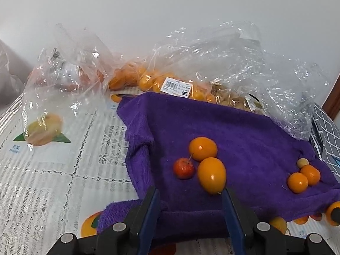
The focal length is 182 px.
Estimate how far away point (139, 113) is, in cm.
22.2
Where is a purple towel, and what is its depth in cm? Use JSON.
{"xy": [223, 134], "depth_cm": 30.9}
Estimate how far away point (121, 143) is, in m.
0.220
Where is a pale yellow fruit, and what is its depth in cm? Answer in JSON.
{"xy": [303, 162], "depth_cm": 29.2}
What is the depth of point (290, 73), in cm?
31.7
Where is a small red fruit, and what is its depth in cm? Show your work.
Location: (184, 168)
Opposite edges: (173, 168), (195, 168)
Span in pixels = 195 - 173 = 22 px
Actual span ~ 2.4 cm
Distance = focal length * actual span / span in pixels = 182 * 2.4 / 22 = 19.9 cm
